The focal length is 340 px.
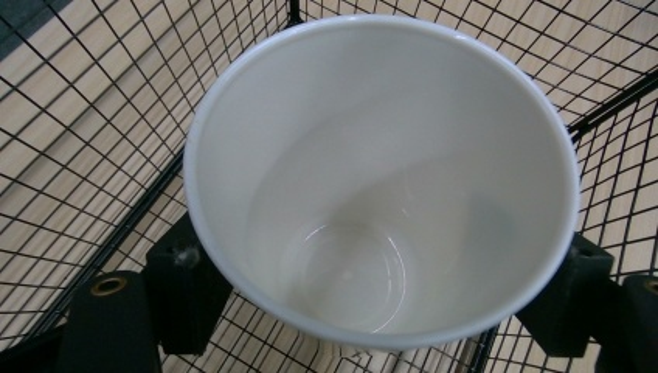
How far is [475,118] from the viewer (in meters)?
0.07

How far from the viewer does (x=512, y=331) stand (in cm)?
19.1

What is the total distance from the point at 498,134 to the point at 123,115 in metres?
0.23

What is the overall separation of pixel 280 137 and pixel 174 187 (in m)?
0.14

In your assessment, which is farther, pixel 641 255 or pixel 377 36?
pixel 641 255

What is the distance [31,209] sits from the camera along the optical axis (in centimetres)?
18.9

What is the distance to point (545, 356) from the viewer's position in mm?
186

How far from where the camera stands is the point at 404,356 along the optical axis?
17.9cm

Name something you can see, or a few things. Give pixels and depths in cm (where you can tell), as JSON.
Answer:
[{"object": "cup", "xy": [380, 179], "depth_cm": 10.6}, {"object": "basket mesh", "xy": [86, 132]}]

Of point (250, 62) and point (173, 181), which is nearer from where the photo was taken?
point (250, 62)

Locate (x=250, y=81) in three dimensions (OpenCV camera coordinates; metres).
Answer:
(-0.015, -0.020, 0.063)

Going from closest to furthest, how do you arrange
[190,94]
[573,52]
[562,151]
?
[562,151]
[190,94]
[573,52]

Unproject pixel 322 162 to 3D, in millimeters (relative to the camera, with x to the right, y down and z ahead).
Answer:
(-2, -7, 98)

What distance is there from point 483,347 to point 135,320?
18.0cm

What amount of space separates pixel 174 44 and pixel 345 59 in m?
0.21

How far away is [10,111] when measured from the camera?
0.688ft

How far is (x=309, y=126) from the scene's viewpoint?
8.6cm

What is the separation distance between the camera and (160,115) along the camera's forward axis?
0.711ft
